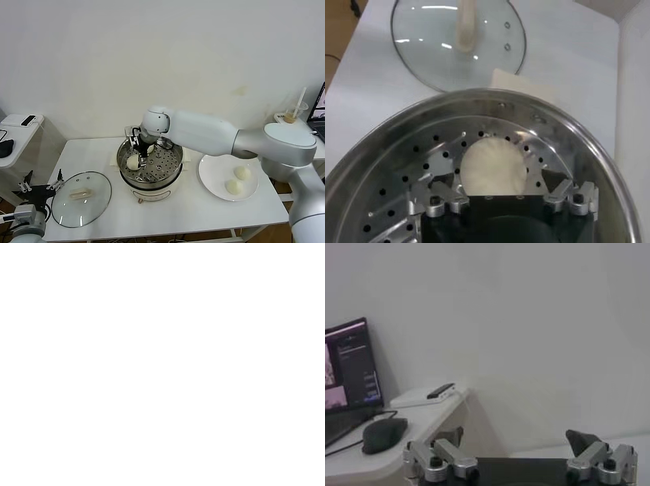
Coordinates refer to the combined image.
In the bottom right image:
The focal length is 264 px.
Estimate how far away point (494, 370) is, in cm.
66.4
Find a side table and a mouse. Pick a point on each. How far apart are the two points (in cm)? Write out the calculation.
Side table: at (344, 460), depth ≈ 44.3 cm
Mouse: at (383, 435), depth ≈ 44.2 cm
Difference in the image plane ≈ 8.0 cm
Depth difference = 44.3 - 44.2 = 0.1 cm
Straight-line distance = sqrt(difference in the image plane^2 + depth difference^2) = sqrt(8.0^2 + 0.1^2) = 8.0 cm
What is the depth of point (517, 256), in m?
0.583
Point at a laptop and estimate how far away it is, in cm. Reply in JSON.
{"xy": [325, 371], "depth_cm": 75.6}
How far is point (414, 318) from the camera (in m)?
0.679
